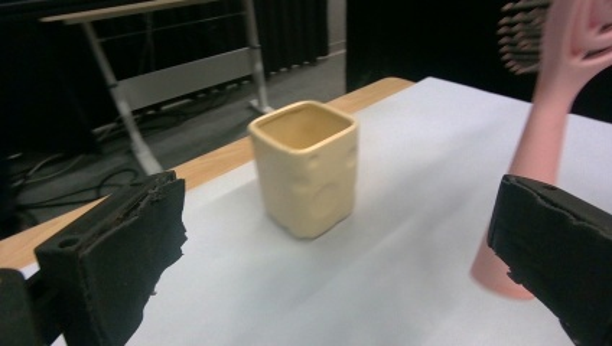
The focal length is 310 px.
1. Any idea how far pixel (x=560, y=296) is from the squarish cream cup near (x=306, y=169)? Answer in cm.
Estimated: 20.4 centimeters.
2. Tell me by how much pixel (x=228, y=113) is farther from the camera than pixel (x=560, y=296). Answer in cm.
193.4 centimeters behind.
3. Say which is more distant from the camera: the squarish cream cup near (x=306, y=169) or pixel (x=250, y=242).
Pixel (x=250, y=242) sits farther back.
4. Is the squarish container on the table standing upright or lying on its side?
Standing upright
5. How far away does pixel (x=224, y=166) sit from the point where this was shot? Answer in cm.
Pixel (x=224, y=166) sits about 47.2 centimeters away.
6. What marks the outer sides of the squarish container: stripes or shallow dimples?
Shallow dimples
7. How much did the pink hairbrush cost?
The photo can't show what the pink hairbrush cost.
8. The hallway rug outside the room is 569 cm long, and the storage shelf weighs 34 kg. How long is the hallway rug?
The hallway rug is 569 cm long.
